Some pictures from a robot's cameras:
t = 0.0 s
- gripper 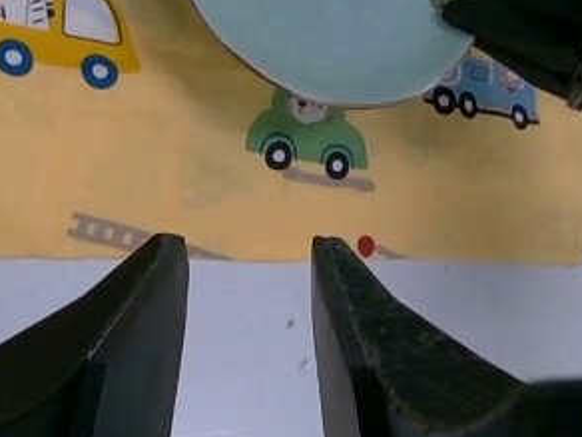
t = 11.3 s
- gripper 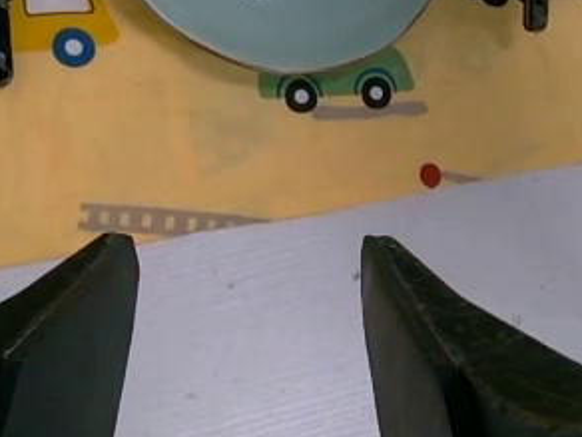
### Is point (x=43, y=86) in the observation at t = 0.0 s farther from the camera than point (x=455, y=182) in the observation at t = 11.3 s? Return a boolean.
false

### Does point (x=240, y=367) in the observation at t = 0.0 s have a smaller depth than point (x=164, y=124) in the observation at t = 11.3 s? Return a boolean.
false

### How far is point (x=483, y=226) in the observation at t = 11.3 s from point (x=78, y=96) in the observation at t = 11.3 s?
9 inches

